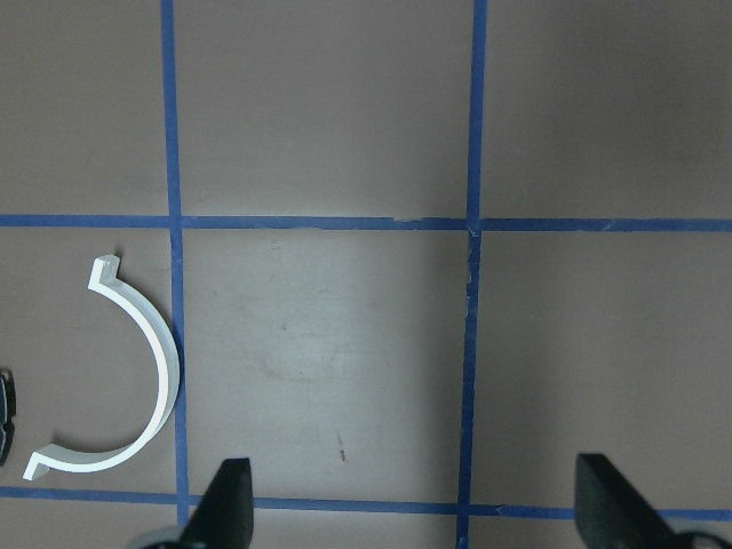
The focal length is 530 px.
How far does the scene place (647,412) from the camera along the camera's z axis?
16.88 inches

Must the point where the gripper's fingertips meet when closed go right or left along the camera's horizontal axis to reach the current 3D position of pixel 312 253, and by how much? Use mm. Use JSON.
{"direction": "left", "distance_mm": 58}

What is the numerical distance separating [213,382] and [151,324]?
0.07 meters

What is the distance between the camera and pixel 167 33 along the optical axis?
0.41 metres

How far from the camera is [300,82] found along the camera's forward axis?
41.0cm

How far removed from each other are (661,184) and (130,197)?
417 millimetres

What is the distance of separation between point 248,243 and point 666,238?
0.33 m

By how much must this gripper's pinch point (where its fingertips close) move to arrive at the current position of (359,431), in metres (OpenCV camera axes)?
(-0.020, 0.072, 0.282)

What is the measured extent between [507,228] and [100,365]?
0.35 m

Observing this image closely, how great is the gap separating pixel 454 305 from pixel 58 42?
1.232 ft

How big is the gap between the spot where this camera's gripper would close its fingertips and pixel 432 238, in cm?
27.7

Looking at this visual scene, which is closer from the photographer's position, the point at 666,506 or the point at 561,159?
the point at 561,159

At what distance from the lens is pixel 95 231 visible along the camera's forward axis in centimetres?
43.3

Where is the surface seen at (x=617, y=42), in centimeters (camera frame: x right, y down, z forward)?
(18.5, -17.5, 39.5)

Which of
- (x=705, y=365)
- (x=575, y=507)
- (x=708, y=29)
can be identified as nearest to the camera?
(x=575, y=507)

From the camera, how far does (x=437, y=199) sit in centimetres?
41.6

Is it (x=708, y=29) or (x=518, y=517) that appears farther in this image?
(x=518, y=517)

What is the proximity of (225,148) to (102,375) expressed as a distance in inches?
8.61

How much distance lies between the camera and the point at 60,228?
0.43 meters

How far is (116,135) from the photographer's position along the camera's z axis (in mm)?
422

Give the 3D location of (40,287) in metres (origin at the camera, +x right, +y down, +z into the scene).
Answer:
(-0.274, 0.009, 0.441)

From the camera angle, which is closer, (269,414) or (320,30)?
(320,30)

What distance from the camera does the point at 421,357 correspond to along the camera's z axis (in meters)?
0.43

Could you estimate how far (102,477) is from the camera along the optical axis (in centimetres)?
46.0

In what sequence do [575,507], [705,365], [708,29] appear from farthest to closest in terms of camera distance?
[705,365] > [708,29] > [575,507]

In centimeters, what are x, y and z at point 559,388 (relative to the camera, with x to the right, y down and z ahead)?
(15.5, 9.1, 43.0)

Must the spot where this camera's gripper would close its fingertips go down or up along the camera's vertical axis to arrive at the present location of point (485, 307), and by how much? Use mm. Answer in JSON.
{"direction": "up", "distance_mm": 33}
